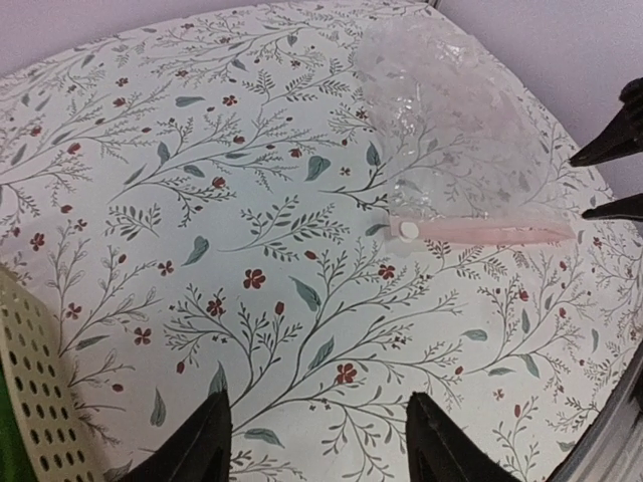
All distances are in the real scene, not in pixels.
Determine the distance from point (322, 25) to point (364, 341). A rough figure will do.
44 cm
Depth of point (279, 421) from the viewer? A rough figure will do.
20 cm
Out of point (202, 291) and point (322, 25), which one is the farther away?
Point (322, 25)
